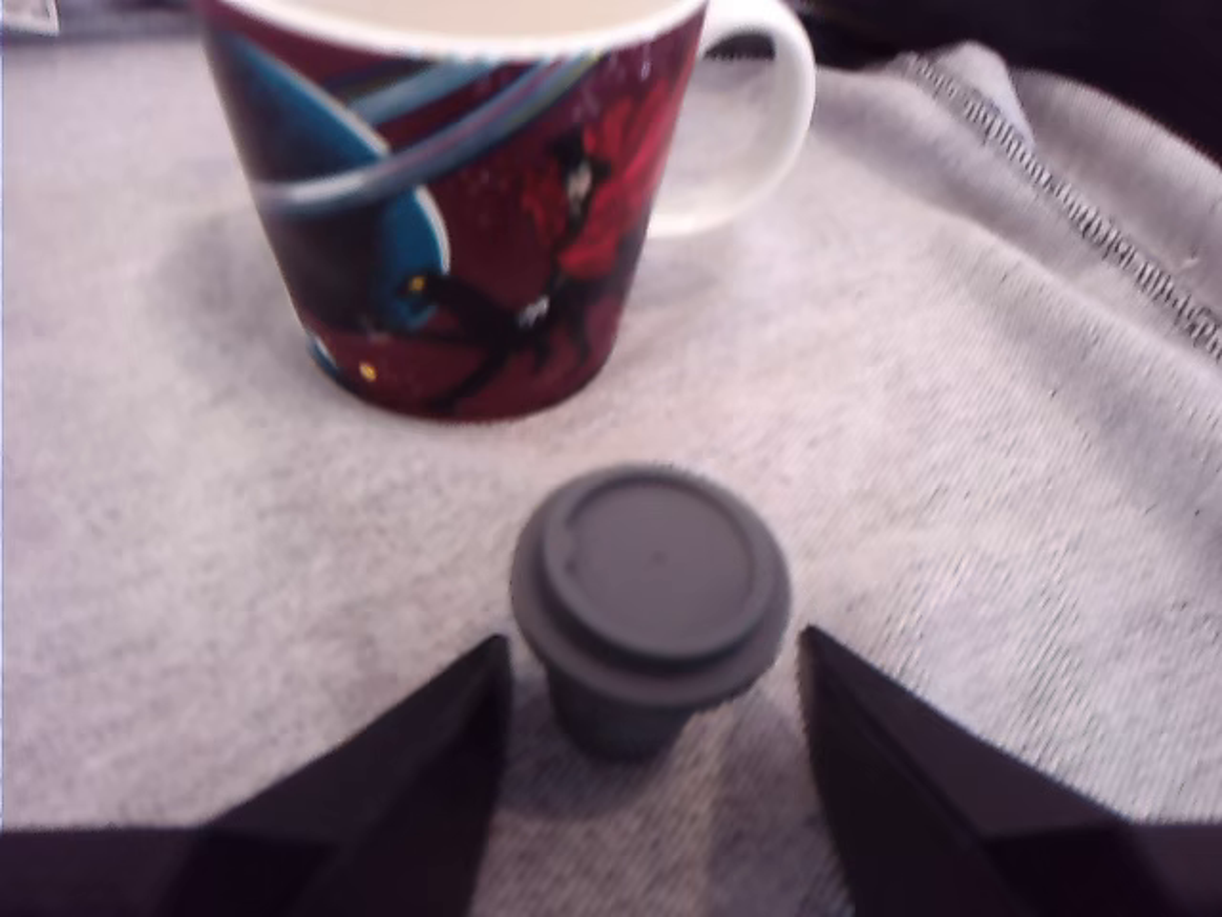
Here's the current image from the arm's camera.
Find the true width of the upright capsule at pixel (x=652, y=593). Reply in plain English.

Maybe 0.033 m.

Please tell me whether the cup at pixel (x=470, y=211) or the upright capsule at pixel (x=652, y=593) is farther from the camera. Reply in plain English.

The cup, by depth.

